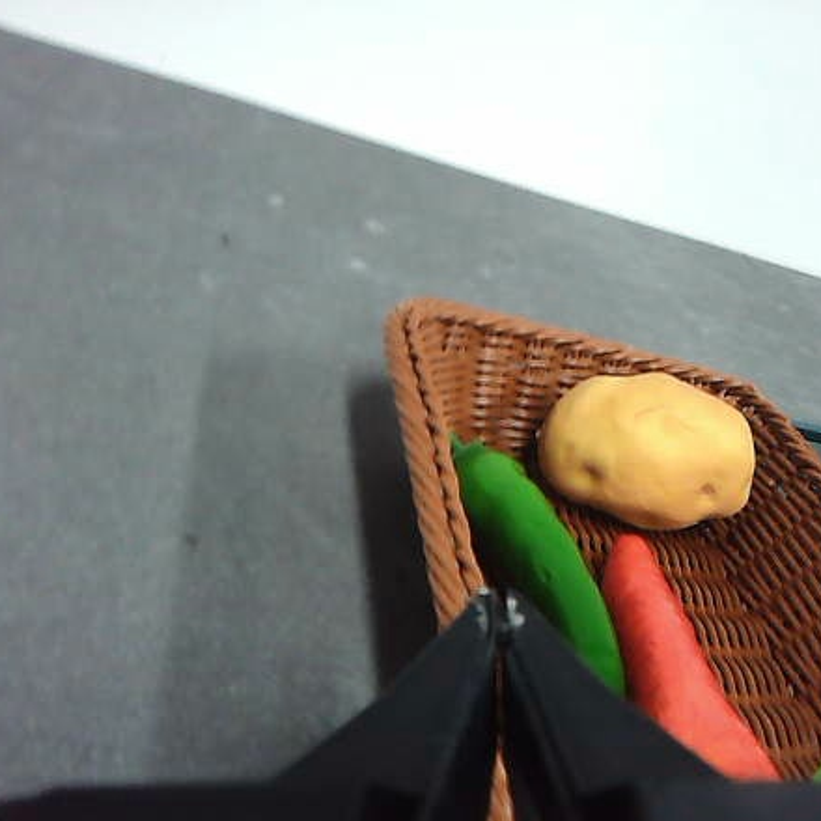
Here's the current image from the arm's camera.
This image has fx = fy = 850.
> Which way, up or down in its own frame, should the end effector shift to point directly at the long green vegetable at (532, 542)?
down
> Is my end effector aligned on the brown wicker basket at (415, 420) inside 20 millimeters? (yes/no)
No
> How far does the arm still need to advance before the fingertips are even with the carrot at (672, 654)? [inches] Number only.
4.8
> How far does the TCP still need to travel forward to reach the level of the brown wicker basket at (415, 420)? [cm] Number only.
16.0
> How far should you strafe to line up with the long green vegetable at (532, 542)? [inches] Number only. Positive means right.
0.4
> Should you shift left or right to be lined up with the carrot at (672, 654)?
right
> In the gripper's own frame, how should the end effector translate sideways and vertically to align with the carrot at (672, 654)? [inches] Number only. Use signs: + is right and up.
(2.1, -3.2)
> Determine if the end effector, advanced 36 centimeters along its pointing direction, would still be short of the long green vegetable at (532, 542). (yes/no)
No
